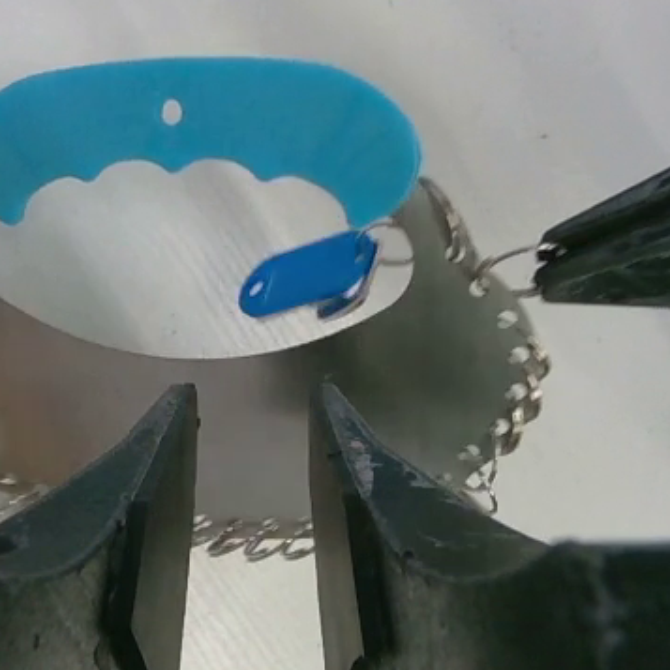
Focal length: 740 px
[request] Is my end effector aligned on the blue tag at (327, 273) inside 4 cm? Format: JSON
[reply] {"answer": true}
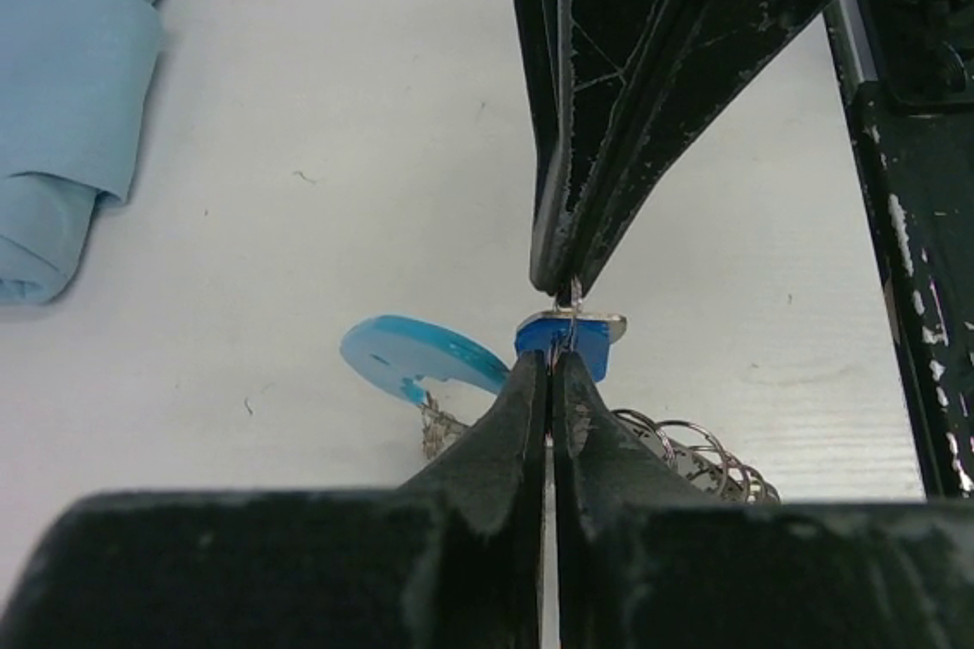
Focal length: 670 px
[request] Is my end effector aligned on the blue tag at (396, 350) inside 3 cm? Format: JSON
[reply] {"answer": false}
